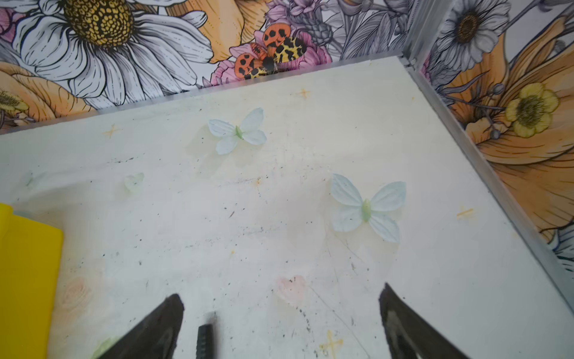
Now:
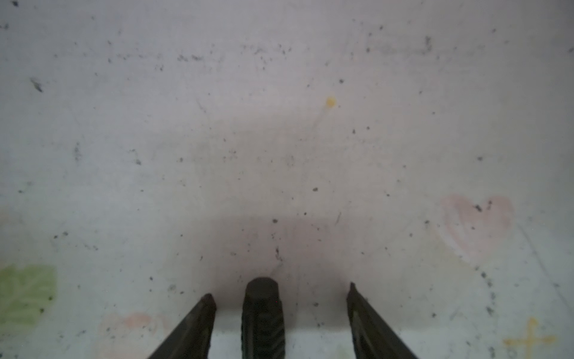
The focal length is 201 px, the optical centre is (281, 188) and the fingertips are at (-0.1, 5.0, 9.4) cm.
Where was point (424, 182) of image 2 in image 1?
[268, 273]
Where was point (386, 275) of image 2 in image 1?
[259, 317]
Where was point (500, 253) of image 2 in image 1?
[305, 299]
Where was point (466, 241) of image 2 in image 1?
[289, 296]
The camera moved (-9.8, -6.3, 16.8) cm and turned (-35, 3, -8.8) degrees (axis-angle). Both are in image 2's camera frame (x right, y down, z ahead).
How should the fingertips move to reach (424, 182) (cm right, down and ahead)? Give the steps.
Match in image 1: (268, 273)
Lens distortion: small
Corrected for the turn = (268, 273) rotated by (35, -3, 8.8) degrees = (255, 142)
Parallax in x = 255 − 424 = -169 px
Pixels from centre = 255 − 281 = -26 px
Depth = (focal length × move right − pixels from centre × move ahead) / parallax = (201 × (-9.8) − (-26) × 16.8) / (-169) = (-1969.8 − (-436.8)) / (-169) = -1533 / (-169) = 9.1 cm
Right of the camera = (x − centre x) × depth / focal length = (424 − 281) × 9.1 / 201 = 6.5 cm
Down from the camera = (y − centre y) × depth / focal length = (182 − 188) × 9.1 / 201 = -0.3 cm
From the fingertips = (right, down, depth) − fingertips = (6.5, -0.3, 9.1) − (-0.1, 5.0, 9.4) = (6.6, -5.3, -0.3) cm
Is that point where the fingertips would close? no
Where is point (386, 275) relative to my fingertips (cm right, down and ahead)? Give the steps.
Match in image 1: (259, 317)
Lens distortion: small
Corrected for the turn = (259, 317) rotated by (35, -3, 8.8) degrees = (244, 176)
Parallax in x = 244 − 386 = -142 px
Pixels from centre = 244 − 281 = -37 px
Depth = (focal length × move right − pixels from centre × move ahead) / parallax = (201 × (-9.8) − (-37) × 16.8) / (-142) = (-1969.8 − (-621.6)) / (-142) = -1348.2 / (-142) = 9.5 cm
Right of the camera ≈ 5.0 cm
Down from the camera ≈ 3.9 cm
From the fingertips = (right, down, depth) − fingertips = (5.0, 3.9, 9.5) − (-0.1, 5.0, 9.4) = (5.1, -1.1, 0.1) cm
Is that point where the fingertips would close? no
